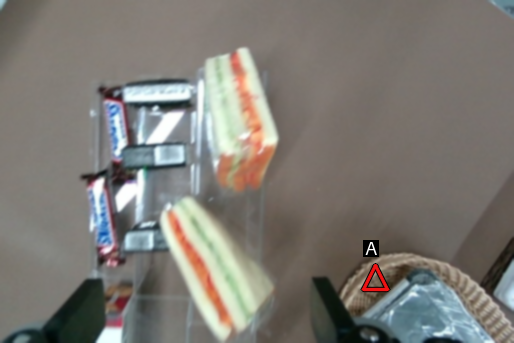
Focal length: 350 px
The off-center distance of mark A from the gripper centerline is 220 mm to the right.
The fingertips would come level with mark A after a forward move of 346 mm.
